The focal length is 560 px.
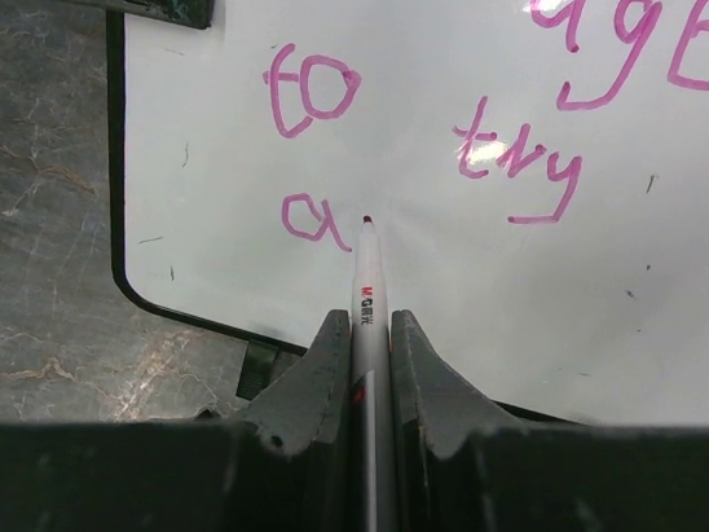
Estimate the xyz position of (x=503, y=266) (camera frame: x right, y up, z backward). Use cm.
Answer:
(5.9, 0.0, -21.7)

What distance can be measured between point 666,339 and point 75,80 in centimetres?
32.0

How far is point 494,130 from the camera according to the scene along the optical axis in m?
0.187

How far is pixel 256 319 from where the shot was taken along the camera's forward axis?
0.253 m

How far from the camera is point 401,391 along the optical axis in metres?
0.098

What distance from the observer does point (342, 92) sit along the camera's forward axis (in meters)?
0.188

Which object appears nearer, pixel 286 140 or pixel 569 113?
pixel 569 113

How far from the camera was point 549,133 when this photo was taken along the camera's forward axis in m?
0.185

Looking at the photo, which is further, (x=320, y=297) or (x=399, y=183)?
(x=320, y=297)

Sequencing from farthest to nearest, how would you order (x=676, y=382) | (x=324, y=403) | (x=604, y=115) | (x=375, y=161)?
1. (x=676, y=382)
2. (x=375, y=161)
3. (x=604, y=115)
4. (x=324, y=403)

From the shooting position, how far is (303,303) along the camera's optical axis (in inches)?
9.58

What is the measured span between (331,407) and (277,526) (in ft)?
0.115

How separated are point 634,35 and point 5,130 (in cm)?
29.9

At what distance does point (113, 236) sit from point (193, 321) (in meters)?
0.052

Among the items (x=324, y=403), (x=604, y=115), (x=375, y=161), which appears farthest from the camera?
(x=375, y=161)

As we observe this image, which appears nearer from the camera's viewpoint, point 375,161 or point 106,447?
point 106,447

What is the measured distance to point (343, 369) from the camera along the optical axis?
102 millimetres

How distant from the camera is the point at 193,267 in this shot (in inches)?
9.55

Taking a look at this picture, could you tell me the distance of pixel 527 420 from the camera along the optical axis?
26.0 centimetres

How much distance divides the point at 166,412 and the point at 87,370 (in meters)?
0.043

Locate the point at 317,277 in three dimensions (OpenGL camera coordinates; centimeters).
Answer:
(-1.5, -0.5, -23.4)

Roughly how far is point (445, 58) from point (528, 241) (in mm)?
75

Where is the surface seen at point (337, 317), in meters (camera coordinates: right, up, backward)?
(-0.004, -0.013, -0.137)
